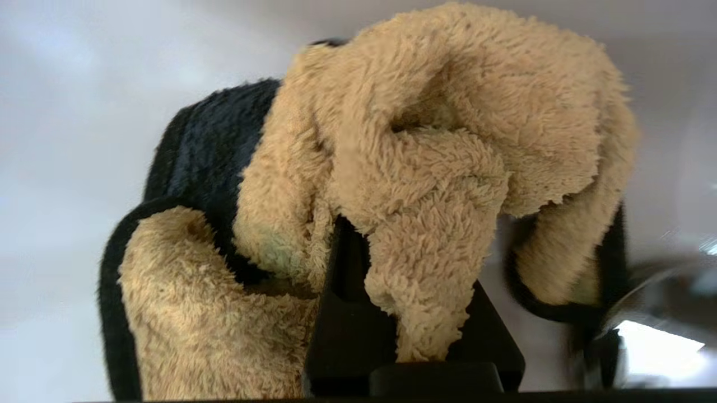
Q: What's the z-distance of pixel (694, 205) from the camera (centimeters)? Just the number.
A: 10
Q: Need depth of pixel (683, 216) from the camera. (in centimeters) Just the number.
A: 10
